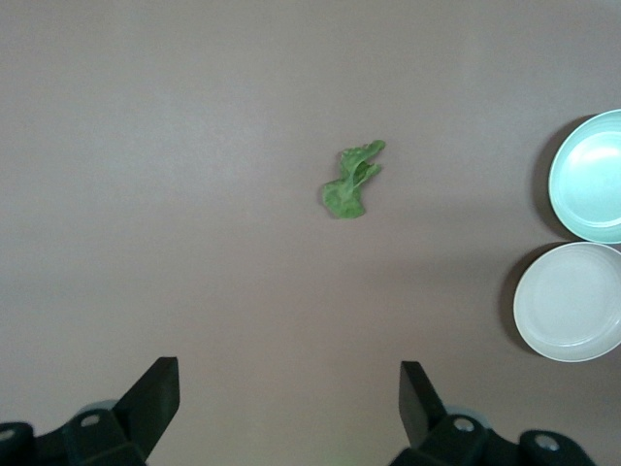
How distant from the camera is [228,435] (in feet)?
2.188

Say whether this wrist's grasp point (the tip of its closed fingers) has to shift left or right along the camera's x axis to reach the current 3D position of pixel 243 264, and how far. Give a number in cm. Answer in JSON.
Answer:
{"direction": "left", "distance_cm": 10.5}

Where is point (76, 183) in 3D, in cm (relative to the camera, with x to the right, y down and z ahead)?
(-38.3, -8.6, 60.2)

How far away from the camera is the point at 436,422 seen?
113 mm

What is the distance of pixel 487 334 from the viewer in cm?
62.4

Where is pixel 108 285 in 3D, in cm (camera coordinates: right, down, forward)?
(-34.6, 8.2, 62.9)

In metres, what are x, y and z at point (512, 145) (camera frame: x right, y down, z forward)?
(0.307, -0.142, 0.575)

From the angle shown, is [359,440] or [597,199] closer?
[597,199]

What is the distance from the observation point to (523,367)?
24.83 inches

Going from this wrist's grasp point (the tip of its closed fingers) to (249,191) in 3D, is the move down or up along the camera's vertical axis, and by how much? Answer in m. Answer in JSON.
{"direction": "up", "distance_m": 0.134}

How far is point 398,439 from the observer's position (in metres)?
0.659

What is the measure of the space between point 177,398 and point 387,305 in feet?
1.654

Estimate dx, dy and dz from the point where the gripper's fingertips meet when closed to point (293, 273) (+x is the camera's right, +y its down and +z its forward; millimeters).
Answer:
(-22, -3, 453)

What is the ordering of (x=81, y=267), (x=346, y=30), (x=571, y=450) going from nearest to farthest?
(x=571, y=450) < (x=346, y=30) < (x=81, y=267)

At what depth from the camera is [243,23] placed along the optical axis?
55.7 cm

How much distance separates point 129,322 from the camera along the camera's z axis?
25.15 inches

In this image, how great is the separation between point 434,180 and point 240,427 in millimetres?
539

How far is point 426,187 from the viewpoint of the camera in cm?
59.0

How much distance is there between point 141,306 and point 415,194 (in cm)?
49.0

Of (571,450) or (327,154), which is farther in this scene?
(327,154)

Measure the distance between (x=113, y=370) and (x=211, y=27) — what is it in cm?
58.9

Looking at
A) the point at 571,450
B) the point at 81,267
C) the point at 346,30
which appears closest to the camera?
the point at 571,450

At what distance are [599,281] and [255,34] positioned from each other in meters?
0.660

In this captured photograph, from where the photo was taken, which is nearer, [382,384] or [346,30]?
[346,30]

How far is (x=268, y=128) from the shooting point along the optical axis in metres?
0.582

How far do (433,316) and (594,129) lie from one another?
370 millimetres

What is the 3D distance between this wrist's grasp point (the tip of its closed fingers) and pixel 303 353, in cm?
49.4
